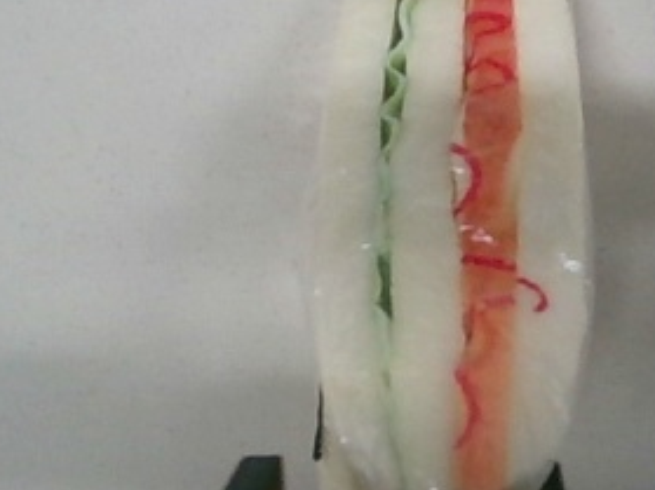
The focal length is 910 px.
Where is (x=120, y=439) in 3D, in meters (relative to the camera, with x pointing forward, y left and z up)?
(0.256, 0.054, -0.052)

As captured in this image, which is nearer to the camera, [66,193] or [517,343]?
[517,343]

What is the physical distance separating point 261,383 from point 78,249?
0.057 meters

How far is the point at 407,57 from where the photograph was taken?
0.168m

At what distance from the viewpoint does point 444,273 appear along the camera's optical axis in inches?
5.77

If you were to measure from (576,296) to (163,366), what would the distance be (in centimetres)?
13.4

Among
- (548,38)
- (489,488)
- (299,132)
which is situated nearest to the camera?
(489,488)

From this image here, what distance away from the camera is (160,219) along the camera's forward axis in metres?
0.234

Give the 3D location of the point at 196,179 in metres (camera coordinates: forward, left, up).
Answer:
(0.229, 0.031, 0.016)

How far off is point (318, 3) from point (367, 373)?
0.100 meters

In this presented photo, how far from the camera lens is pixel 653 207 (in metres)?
0.210

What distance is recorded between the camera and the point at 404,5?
0.588ft

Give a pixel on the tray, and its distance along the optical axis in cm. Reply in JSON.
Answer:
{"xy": [66, 104], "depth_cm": 22.9}

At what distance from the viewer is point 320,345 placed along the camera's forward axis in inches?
5.86

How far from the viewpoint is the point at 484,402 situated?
14.1 cm

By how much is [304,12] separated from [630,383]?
12.2 centimetres

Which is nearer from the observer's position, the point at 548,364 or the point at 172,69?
the point at 548,364

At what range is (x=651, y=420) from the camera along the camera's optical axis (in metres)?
0.227
